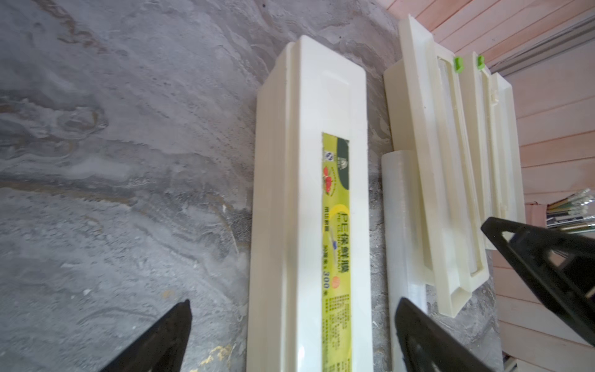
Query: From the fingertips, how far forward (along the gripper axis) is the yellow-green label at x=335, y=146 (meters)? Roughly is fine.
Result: 0.10m
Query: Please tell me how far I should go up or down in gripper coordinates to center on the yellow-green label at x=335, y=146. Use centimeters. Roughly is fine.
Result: up 4cm
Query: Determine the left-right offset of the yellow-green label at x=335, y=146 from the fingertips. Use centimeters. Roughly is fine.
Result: right 3cm
